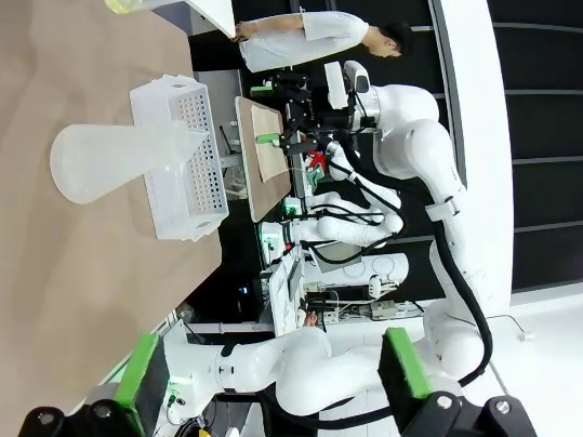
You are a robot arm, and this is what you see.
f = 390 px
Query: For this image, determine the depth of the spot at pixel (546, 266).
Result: Its depth is about 4.543 meters.
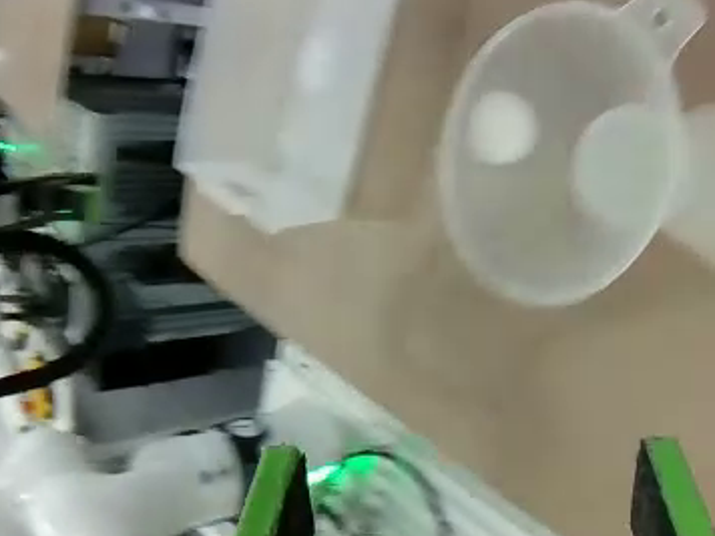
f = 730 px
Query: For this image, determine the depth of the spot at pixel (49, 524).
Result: Its depth is about 0.655 meters.
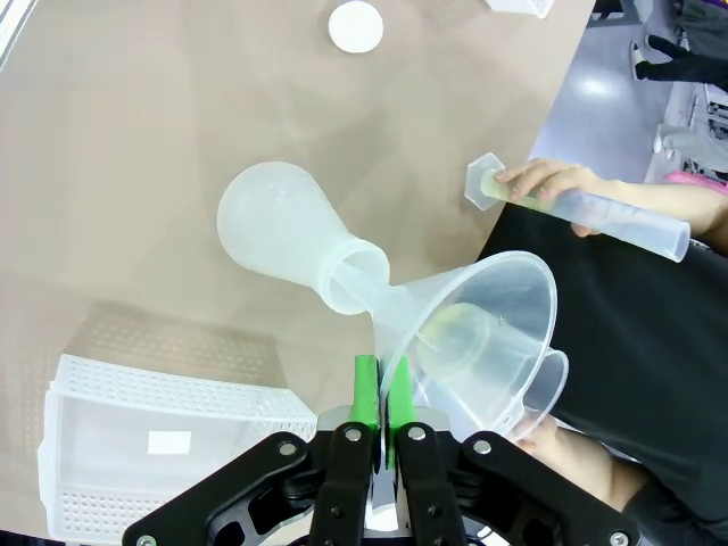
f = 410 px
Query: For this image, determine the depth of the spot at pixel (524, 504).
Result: Its depth is about 0.081 meters.
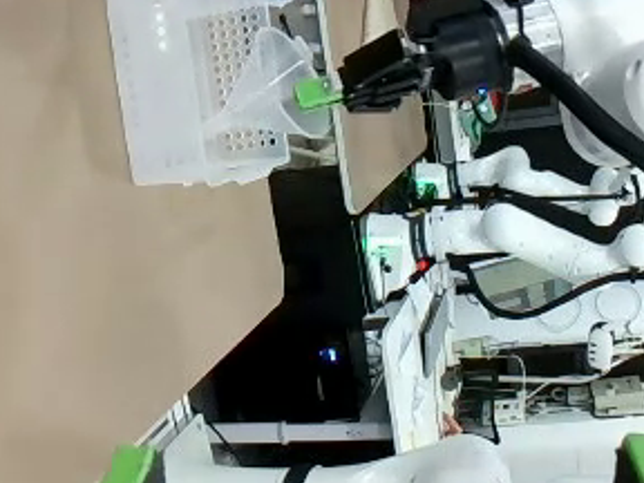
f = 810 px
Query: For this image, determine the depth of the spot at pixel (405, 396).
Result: Its depth is about 2.033 meters.
